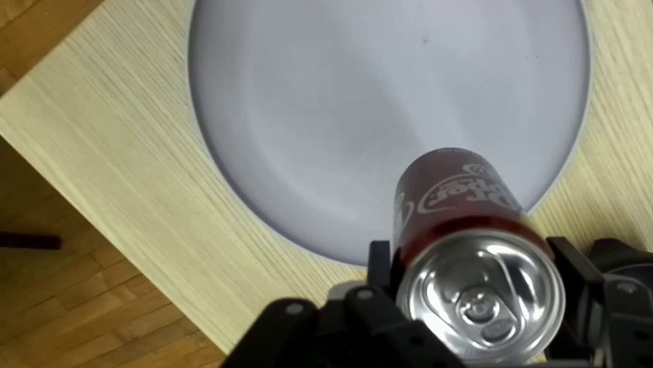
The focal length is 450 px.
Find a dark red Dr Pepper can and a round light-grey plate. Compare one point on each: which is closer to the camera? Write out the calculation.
Dark red Dr Pepper can: at (482, 289), depth ~ 14.3 cm
Round light-grey plate: at (342, 85), depth ~ 30.9 cm
Comparison: 14.3 < 30.9
Closer: dark red Dr Pepper can
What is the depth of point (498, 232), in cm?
14.2
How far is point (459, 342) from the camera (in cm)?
14.7
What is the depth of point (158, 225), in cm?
36.8
